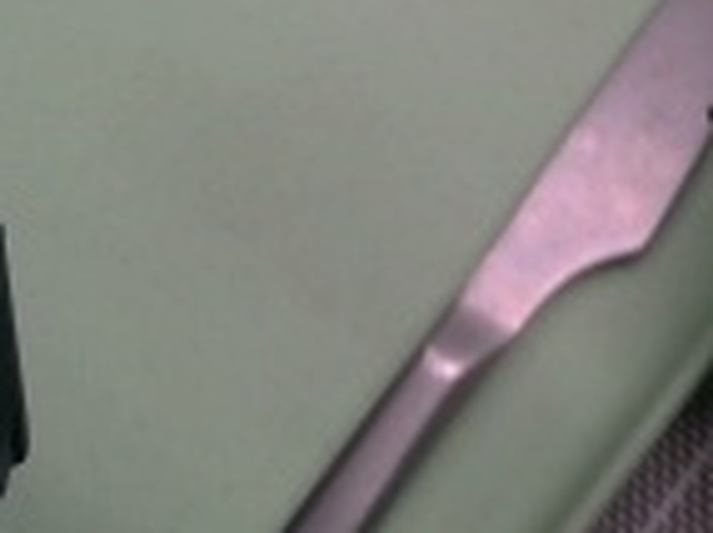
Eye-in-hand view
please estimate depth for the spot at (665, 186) approx. 17.4cm
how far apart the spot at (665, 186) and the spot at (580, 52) approx. 2.9cm
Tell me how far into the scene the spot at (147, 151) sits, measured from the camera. approx. 19.4cm
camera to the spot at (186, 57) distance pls approx. 19.9cm
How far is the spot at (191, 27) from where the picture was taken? approx. 20.1cm
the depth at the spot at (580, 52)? approx. 18.6cm
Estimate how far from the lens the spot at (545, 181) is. approx. 17.8cm
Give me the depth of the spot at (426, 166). approx. 18.4cm
